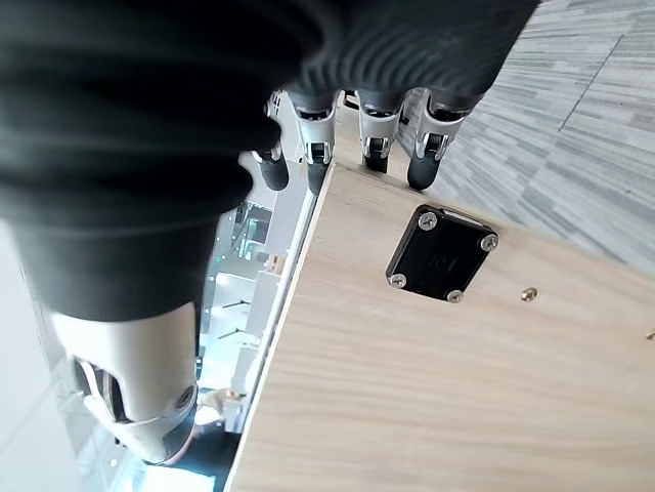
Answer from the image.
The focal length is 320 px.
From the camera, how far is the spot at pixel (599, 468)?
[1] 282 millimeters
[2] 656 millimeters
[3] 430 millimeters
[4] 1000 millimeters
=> [1]
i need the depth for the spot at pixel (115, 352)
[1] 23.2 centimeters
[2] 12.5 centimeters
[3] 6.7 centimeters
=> [3]
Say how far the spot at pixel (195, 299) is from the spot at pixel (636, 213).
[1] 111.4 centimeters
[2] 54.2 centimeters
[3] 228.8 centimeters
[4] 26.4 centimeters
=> [1]
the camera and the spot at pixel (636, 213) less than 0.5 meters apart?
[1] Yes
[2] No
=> [2]
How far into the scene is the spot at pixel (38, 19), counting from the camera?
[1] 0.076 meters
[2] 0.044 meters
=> [2]
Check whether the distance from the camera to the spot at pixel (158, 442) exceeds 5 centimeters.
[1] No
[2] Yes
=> [2]
